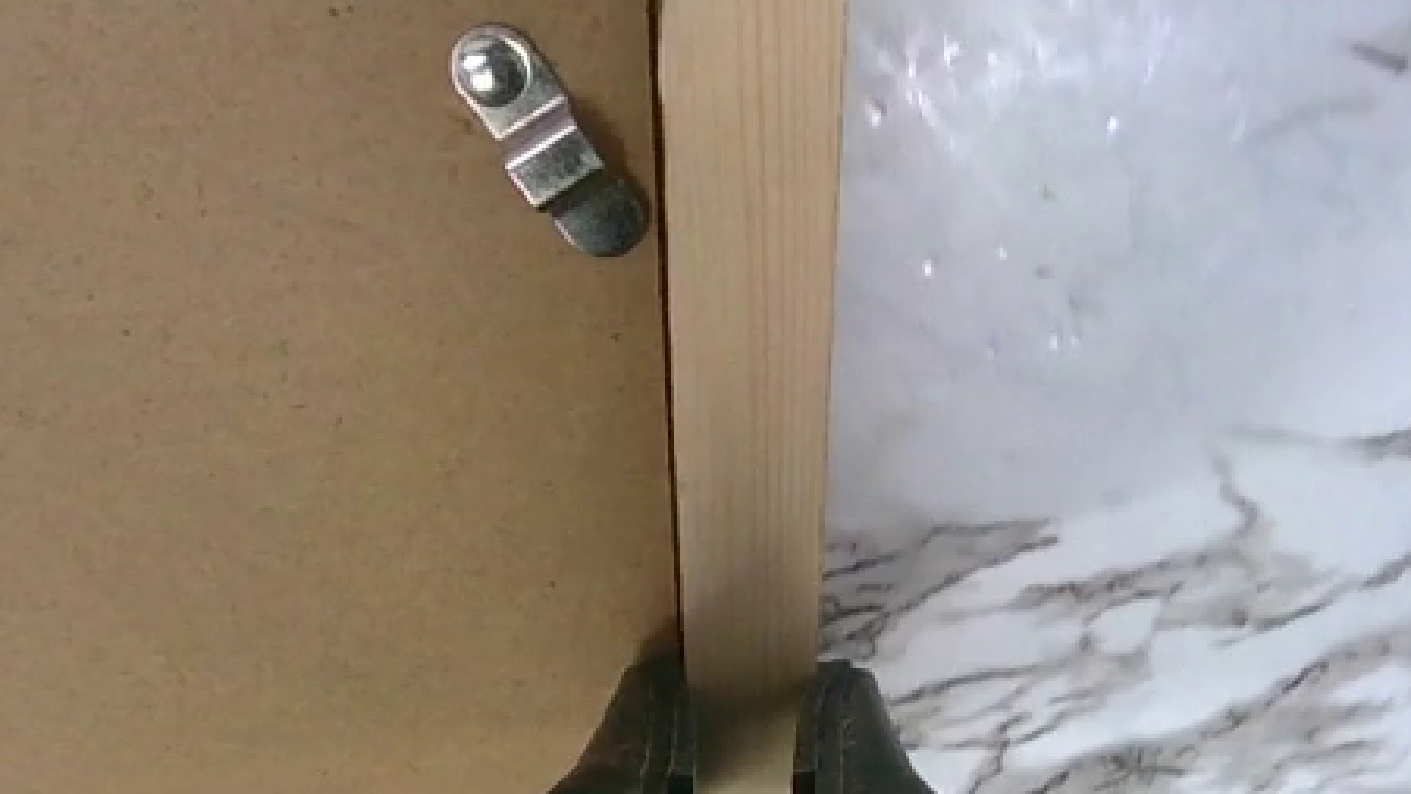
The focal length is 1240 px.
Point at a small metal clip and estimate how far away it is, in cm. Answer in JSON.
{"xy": [503, 76], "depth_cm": 10.9}
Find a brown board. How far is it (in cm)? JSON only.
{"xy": [236, 506], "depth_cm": 13.7}
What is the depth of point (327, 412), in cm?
13.1
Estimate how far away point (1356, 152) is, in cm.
13.0
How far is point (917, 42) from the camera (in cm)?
11.8
